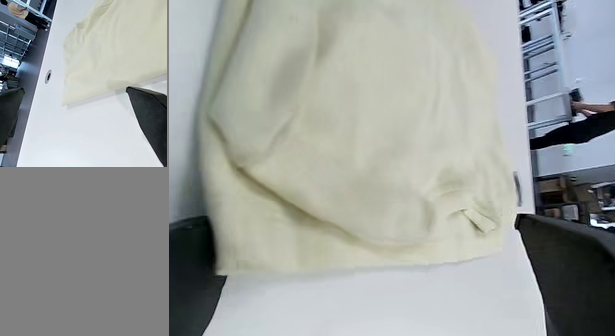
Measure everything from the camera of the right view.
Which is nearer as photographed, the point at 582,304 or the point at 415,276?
the point at 582,304

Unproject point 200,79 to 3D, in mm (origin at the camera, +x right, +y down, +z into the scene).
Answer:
(-62, -28, 93)

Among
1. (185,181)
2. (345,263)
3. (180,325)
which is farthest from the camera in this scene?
(345,263)

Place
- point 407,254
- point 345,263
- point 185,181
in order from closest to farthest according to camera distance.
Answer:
1. point 185,181
2. point 345,263
3. point 407,254

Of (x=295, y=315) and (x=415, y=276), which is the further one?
(x=415, y=276)

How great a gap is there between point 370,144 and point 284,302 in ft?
0.250

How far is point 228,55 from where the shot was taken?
9.5cm

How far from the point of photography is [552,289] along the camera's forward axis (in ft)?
0.256

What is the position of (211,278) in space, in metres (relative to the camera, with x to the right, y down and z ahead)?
(-0.049, 0.030, 0.073)

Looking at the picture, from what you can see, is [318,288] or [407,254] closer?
[318,288]

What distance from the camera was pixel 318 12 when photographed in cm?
12.5

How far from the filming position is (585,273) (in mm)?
65

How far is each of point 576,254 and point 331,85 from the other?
10.6 cm

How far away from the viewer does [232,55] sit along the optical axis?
0.095 metres

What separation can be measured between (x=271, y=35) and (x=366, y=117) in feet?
0.165

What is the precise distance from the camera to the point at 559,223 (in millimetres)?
79

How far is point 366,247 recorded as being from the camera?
0.412ft

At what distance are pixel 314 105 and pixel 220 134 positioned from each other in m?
0.037

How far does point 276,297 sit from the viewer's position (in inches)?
3.81

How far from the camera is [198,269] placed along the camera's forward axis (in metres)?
0.069

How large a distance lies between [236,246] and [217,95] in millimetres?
48

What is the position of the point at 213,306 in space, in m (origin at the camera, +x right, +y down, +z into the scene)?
(-0.050, 0.038, 0.073)

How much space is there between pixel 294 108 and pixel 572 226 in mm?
95
